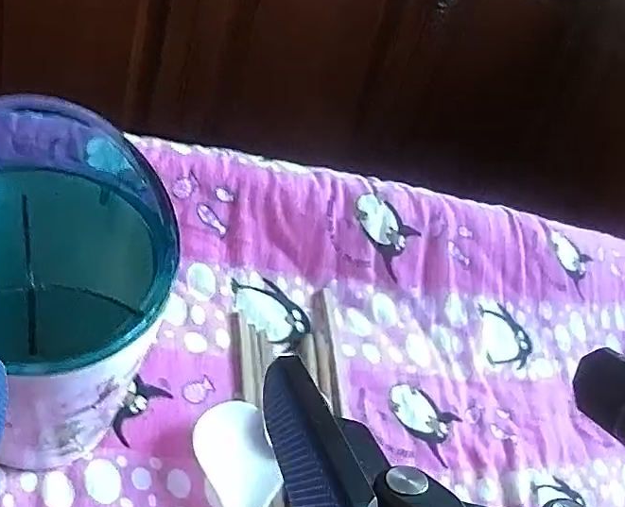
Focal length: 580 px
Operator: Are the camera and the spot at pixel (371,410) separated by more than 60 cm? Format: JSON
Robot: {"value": false}
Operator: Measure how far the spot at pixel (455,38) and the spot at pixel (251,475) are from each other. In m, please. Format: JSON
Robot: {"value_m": 0.940}
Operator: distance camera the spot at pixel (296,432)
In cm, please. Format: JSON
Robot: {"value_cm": 10.5}
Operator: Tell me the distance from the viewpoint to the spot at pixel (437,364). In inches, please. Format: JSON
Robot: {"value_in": 15.9}
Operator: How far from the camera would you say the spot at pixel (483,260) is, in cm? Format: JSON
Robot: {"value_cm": 45.1}
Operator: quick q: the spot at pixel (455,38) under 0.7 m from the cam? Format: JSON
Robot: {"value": false}
